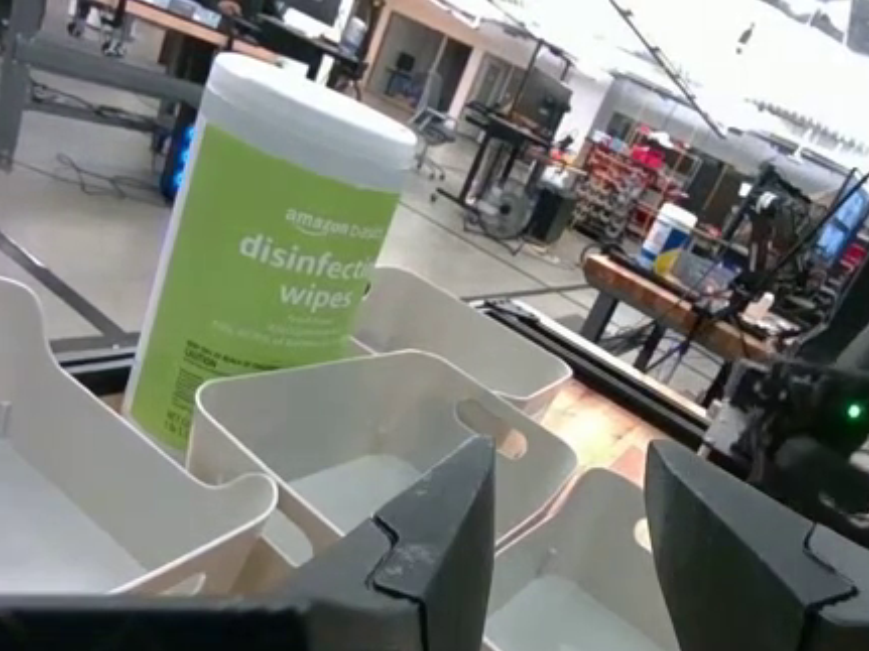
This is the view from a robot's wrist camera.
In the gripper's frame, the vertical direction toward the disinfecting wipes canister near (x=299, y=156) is up.
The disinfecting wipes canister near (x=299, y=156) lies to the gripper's left.
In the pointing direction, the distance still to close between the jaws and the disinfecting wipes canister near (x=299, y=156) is 21.4 cm.
